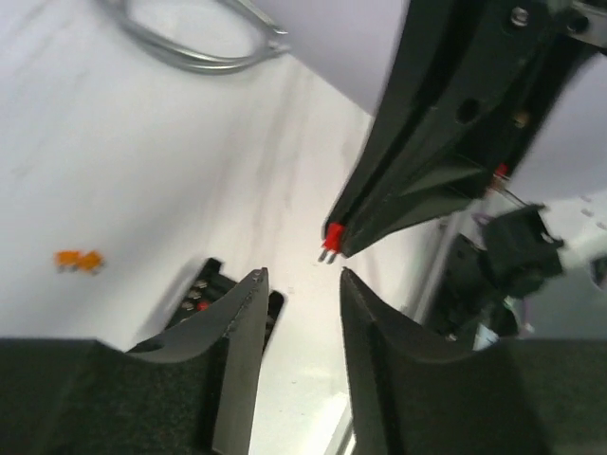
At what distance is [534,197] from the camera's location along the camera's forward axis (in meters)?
0.707

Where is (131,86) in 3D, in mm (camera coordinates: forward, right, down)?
(475, -222, -184)

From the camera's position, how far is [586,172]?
2.092 feet

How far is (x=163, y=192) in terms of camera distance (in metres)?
0.407

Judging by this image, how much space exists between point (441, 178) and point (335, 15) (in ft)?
1.979

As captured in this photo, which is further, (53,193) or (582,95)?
(582,95)

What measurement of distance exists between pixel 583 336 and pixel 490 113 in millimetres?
587

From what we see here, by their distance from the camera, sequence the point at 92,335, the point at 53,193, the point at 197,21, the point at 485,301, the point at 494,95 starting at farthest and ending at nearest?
the point at 197,21, the point at 485,301, the point at 53,193, the point at 92,335, the point at 494,95

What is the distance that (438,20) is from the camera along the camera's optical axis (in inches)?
5.65

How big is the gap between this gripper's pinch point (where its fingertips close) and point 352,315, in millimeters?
45

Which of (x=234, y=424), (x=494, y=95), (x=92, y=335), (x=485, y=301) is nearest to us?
(x=234, y=424)

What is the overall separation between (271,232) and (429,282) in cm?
22.1

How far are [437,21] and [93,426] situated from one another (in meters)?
0.165

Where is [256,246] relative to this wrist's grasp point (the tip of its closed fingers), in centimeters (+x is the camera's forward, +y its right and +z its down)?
(26.7, -4.6, 0.2)

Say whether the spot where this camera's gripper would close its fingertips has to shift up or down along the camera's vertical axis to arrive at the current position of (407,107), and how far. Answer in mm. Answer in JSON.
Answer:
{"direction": "up", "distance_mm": 70}

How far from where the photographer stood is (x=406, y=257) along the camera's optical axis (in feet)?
1.654

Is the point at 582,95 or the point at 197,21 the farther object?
the point at 197,21

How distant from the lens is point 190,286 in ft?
1.103

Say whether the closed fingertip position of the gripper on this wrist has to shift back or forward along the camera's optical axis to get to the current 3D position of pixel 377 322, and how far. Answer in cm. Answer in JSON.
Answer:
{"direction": "back", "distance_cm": 6.1}

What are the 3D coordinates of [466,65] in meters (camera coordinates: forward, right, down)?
(0.142, 0.063, -0.063)

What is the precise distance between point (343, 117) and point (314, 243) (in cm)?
27.8

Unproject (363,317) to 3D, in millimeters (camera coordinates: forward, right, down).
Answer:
(94, 15, 22)

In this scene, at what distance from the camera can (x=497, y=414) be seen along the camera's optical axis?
0.034 m

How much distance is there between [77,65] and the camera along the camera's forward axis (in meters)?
0.457

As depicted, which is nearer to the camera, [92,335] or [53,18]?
[92,335]

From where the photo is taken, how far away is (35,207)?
13.49 inches

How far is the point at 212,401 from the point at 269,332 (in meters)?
0.288
